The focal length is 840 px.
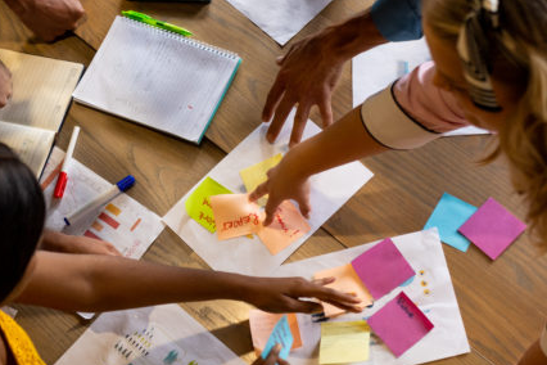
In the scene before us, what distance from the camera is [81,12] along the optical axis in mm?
1681

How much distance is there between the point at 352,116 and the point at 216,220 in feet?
1.01

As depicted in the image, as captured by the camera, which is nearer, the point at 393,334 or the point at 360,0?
the point at 393,334

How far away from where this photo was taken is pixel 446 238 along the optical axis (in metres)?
1.44

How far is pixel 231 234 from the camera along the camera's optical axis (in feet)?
4.86

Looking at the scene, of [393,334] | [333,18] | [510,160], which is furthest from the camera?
[333,18]

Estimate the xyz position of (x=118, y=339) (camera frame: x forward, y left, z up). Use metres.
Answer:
(1.41, 0.26, -0.26)

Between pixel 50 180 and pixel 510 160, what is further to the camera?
pixel 50 180

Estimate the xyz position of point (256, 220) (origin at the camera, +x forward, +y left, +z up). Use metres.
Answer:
(1.49, 0.03, -0.07)

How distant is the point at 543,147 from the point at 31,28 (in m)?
1.12

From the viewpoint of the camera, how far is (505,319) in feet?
4.54

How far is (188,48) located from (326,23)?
0.91ft

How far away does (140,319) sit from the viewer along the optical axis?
142 cm

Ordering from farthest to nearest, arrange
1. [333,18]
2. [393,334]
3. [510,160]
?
[333,18], [393,334], [510,160]

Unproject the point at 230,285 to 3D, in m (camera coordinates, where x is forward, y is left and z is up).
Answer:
(1.35, 0.07, -0.16)

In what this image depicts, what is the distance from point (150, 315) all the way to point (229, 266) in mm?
154

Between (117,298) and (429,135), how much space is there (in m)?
0.56

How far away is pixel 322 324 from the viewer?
1.39m

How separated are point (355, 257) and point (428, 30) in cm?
55

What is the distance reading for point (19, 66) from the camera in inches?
65.8

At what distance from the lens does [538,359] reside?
122 centimetres

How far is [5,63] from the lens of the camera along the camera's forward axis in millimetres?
1676

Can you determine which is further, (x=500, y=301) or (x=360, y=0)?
(x=360, y=0)
